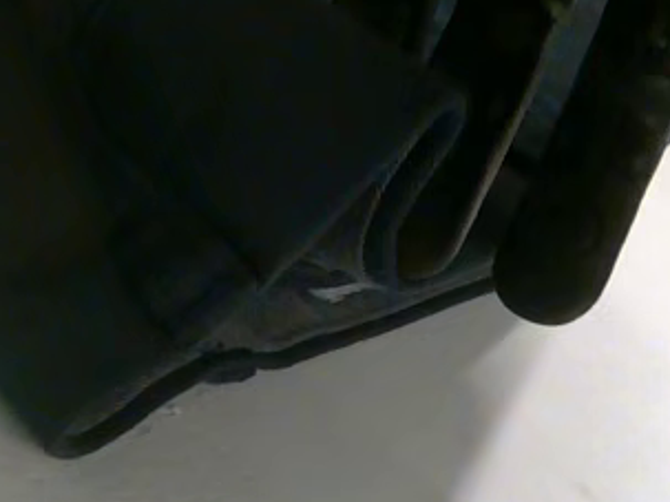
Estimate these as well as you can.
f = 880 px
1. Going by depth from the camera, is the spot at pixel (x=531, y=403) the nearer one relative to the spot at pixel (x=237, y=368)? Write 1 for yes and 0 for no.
0
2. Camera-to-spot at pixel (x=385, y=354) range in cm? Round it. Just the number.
16
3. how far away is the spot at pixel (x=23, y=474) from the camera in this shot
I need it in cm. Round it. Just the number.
11
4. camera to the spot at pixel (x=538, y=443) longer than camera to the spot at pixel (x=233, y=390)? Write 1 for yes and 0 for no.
1
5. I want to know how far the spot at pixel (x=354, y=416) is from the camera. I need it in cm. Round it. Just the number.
14
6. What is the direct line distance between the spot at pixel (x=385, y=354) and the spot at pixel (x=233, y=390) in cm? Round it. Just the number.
4
